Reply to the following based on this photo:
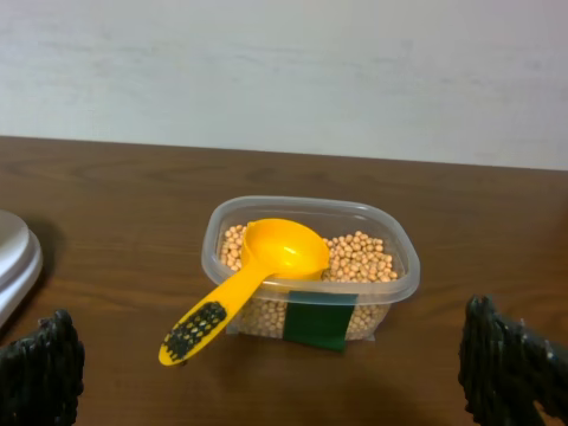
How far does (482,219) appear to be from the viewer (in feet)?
1.635

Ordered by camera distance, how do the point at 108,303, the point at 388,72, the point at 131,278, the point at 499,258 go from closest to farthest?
the point at 108,303 → the point at 131,278 → the point at 499,258 → the point at 388,72

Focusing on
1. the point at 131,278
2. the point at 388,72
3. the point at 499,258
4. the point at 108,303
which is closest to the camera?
the point at 108,303

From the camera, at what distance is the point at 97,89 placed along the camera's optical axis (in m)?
0.546

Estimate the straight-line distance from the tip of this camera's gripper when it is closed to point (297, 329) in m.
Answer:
0.199

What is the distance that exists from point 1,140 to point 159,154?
246 mm

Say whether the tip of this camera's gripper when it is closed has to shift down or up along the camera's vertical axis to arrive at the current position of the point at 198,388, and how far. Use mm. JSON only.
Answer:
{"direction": "down", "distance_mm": 85}

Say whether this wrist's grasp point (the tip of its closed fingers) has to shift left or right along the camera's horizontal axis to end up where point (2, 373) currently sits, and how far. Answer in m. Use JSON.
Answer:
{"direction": "left", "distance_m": 0.048}

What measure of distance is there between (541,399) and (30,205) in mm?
493

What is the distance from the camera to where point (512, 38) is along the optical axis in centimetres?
55.2

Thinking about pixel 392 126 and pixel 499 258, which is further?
pixel 392 126

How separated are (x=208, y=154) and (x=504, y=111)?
1.507 ft

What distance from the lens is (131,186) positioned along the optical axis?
1.574ft

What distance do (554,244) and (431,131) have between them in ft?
0.779

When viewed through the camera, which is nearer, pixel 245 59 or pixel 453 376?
pixel 453 376

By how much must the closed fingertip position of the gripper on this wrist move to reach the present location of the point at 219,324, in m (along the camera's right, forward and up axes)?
(-0.030, 0.116, -0.028)

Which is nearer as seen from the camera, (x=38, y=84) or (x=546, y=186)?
(x=38, y=84)

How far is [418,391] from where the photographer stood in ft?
0.909

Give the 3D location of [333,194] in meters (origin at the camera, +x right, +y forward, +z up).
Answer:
(0.064, 0.513, 0.024)

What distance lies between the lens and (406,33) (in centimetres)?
53.8

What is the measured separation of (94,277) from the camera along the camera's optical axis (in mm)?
337

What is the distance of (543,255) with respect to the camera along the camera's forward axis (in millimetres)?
445

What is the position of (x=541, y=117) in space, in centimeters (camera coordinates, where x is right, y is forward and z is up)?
(39.9, 61.5, 14.8)

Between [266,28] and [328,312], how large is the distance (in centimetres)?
41.1

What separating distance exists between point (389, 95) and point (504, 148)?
21.9 centimetres

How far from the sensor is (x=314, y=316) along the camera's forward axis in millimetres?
273

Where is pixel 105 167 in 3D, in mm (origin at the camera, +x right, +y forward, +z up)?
(-247, 517, 63)
